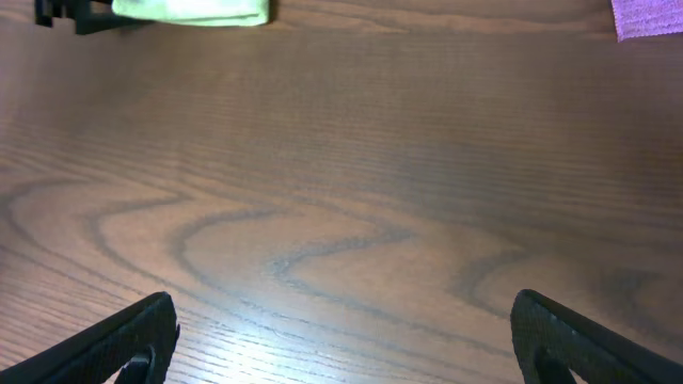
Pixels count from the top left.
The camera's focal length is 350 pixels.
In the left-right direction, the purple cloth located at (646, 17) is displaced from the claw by 22.8 cm to the right.
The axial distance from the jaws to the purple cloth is 21.7 cm.
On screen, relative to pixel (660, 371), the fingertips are higher.
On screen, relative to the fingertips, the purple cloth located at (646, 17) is higher.
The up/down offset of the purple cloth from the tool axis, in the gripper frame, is 8.2 cm up.
